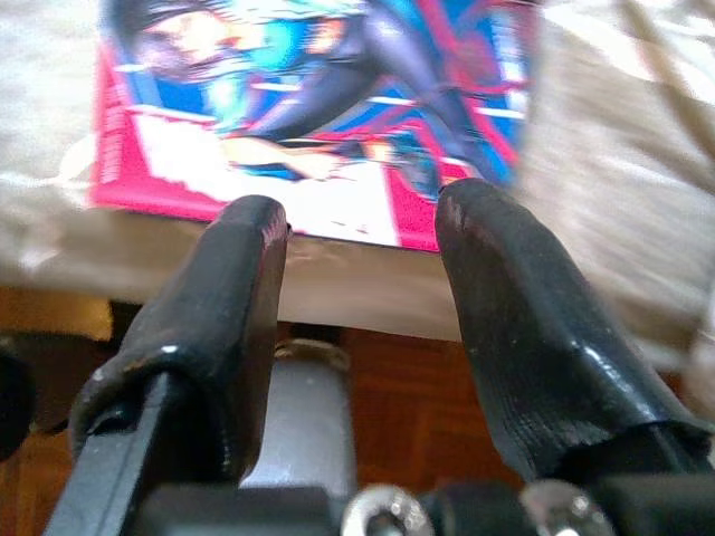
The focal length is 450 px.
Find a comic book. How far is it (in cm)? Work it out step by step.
Pixel: (339, 108)
Opposite edges: (98, 109), (520, 127)
Size in pixels = sqrt((520 - 98)^2 + (127 - 109)^2) = 422 px
True size ≈ 21.2 cm
Depth = focal length * true size / size in pixels = 450 * 21.2 / 422 = 22.6 cm
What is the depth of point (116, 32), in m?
0.224
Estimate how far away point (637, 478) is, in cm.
5.3
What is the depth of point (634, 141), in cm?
23.0
